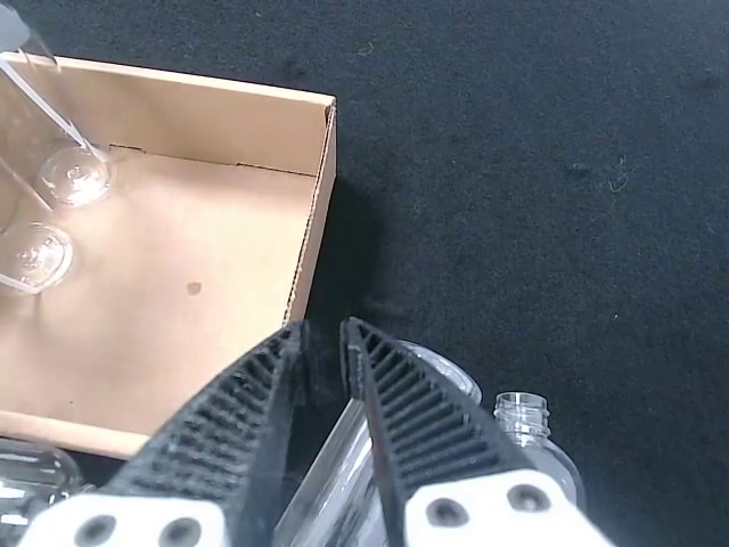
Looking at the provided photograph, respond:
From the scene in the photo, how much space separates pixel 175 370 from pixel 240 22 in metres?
0.210

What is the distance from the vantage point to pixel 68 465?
173 mm

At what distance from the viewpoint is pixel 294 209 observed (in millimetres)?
247

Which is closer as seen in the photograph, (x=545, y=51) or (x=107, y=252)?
(x=107, y=252)

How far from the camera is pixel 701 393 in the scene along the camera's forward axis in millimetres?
213

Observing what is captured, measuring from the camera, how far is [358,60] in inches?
11.57

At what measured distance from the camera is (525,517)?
3.00 inches

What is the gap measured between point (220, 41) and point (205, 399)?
25.4 centimetres

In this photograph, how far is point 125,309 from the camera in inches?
8.84

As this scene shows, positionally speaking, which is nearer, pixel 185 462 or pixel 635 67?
pixel 185 462

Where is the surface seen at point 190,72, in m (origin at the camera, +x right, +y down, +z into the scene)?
(-0.093, -0.108, 0.288)

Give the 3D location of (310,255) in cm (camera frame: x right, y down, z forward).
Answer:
(-2.0, -0.4, 21.1)

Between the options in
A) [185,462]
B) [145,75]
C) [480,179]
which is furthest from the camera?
[480,179]

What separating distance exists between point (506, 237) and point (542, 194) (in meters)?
0.032

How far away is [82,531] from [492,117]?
0.851 feet

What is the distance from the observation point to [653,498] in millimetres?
196

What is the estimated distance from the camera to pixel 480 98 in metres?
0.282

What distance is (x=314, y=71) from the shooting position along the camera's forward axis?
290 millimetres

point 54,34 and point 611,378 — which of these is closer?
point 611,378

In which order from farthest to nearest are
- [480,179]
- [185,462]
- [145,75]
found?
[480,179]
[145,75]
[185,462]

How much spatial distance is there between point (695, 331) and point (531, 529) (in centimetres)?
19.4

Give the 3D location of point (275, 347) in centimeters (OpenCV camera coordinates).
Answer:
(-2.0, 2.0, 12.6)

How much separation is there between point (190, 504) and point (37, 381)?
0.169 metres
